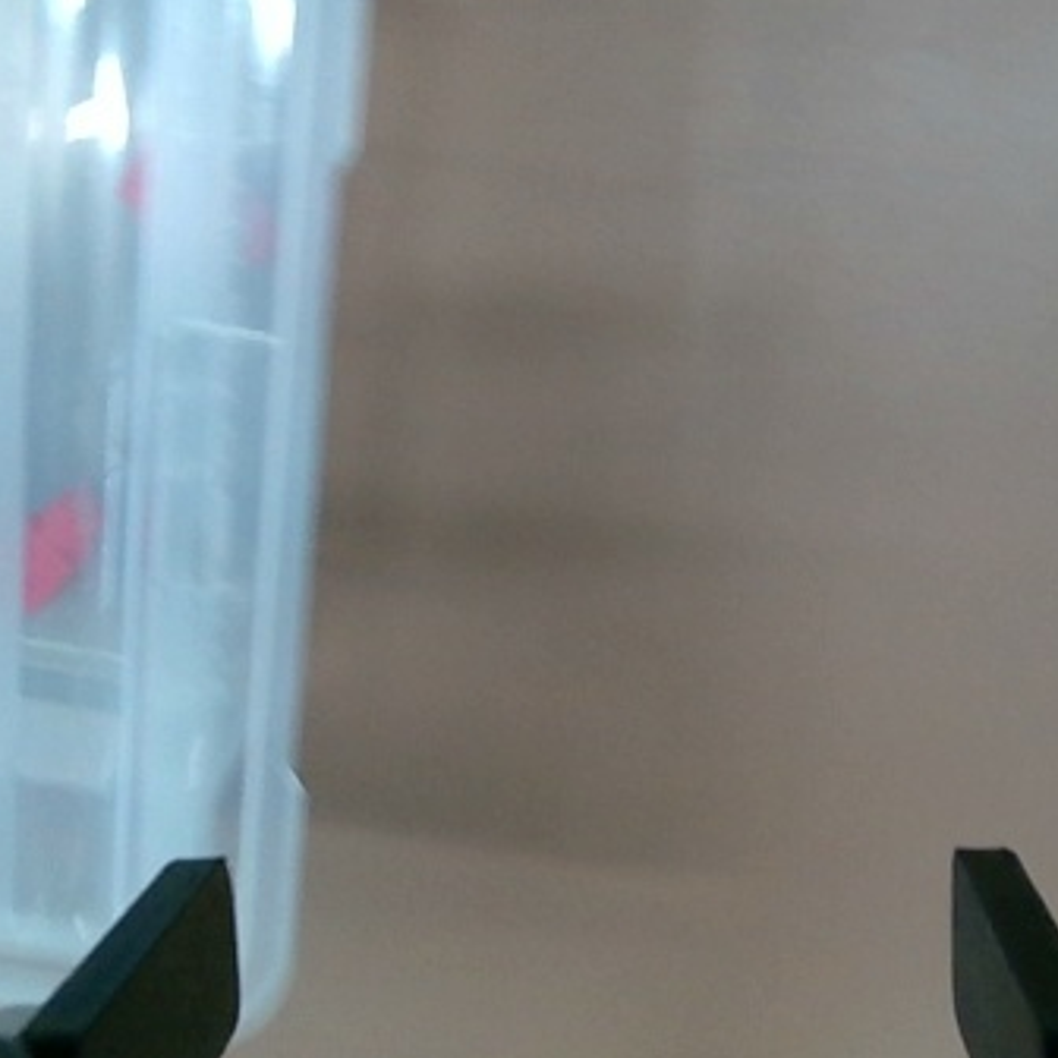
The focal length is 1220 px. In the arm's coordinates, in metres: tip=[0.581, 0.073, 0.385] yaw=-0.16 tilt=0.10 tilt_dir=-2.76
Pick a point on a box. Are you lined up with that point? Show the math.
Box: at (307, 300)
Spot straight below the gripper: (718, 420)
Offset right in the image ≈ -0.110 m
Offset up in the image ≈ 0.065 m
Image right, in the arm's axes = (cos(yaw), sin(yaw)) = (cos(-0.16), sin(-0.16)) = (0.987, -0.159)
Image up, in the arm's axes = (-sin(yaw), cos(yaw)) = (0.159, 0.987)
Move = offset right × image right + offset up × image up = -0.110 × (0.987, -0.159) + 0.065 × (0.159, 0.987) = (-0.098, 0.082) m
Target = tip + move = (0.581, 0.073) + (-0.098, 0.082) = (0.483, 0.155) m
Length of the move = √((-0.098)² + 0.082²) = 0.128 m
Lined up (within 0.02 m)? 0.128 ≥ 0.02, so no
